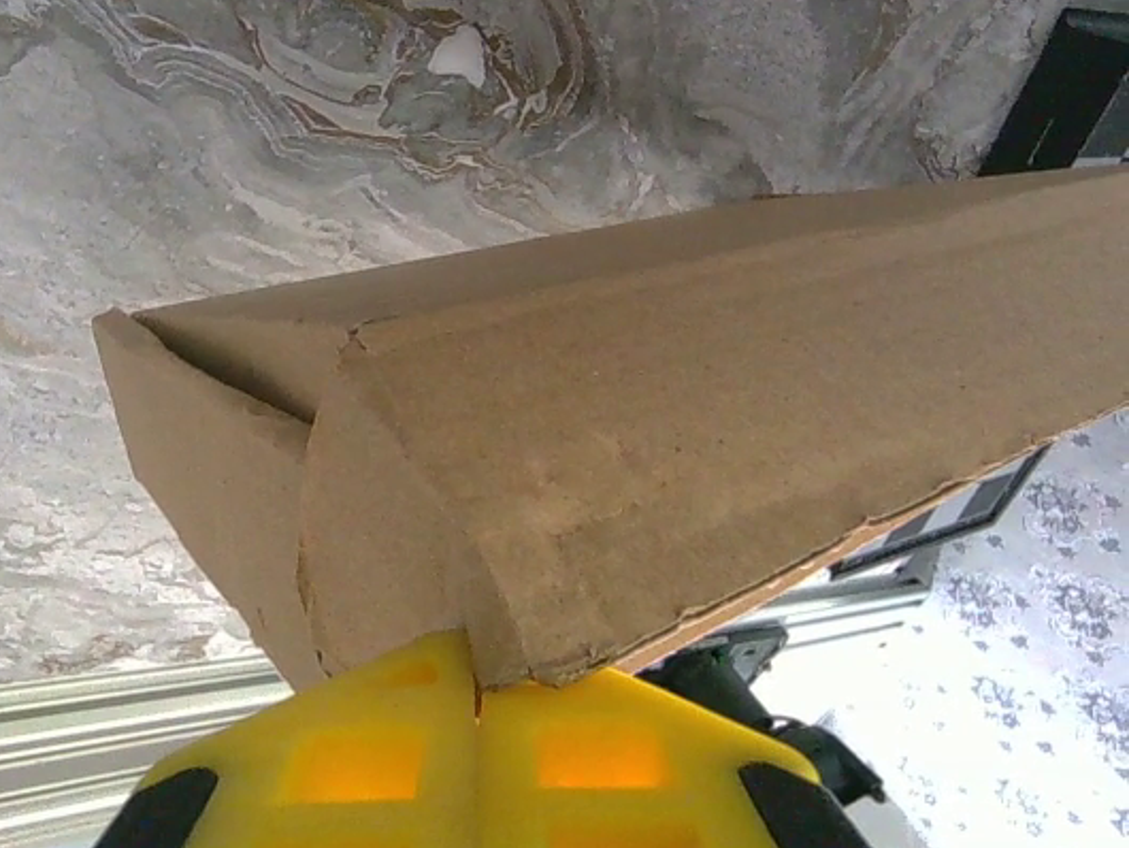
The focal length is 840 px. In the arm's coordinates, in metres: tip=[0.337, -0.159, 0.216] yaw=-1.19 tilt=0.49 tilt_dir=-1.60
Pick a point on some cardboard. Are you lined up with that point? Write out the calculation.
Cardboard: pixel (563, 446)
Spot straight below the gripper: (413, 575)
Offset right in the image ≈ 0.019 m
Offset up in the image ≈ 0.016 m
Image right, in the arm's axes = (cos(yaw), sin(yaw)) = (cos(-1.19), sin(-1.19)) = (0.372, -0.928)
Image up, in the arm's axes = (-sin(yaw), cos(yaw)) = (0.928, 0.372)
Move = offset right * image right + offset up * image up = 0.019 * (0.372, -0.928) + 0.016 * (0.928, 0.372) = (0.022, -0.012) m
Goal = tip + move = (0.337, -0.159) + (0.022, -0.012) = (0.359, -0.171) m
Distance to move = sqrt(0.022^2 + (-0.012)^2) = 0.025 m
Lined up (within 0.02 m)? 0.025 >= 0.02, so no
